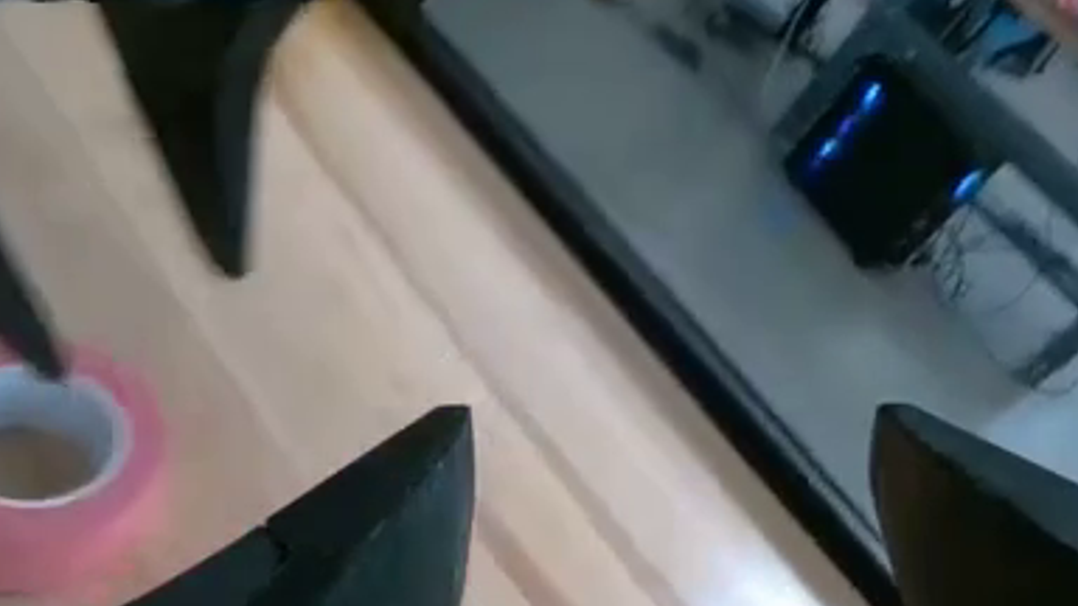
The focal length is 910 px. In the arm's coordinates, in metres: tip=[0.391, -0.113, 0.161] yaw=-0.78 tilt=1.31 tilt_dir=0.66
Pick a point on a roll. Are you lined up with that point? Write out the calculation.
Roll: pixel (18, 461)
Where the gripper would land, going straight down: below the picture
Offset right in the picture ≈ -0.101 m
Offset up in the picture ≈ 0.087 m
Picture right, in the arm's axes = (cos(yaw), sin(yaw)) = (cos(-0.78), sin(-0.78)) = (0.711, -0.703)
Picture up, in the arm's axes = (-sin(yaw), cos(yaw)) = (0.703, 0.711)
Move = offset right × picture right + offset up × picture up = -0.101 × (0.711, -0.703) + 0.087 × (0.703, 0.711) = (-0.011, 0.133) m
Goal = tip + move = (0.391, -0.113) + (-0.011, 0.133) = (0.380, 0.020) m
Distance to move = √((-0.011)² + 0.133²) = 0.133 m
Lined up (within 0.02 m)? 0.133 ≥ 0.02, so no
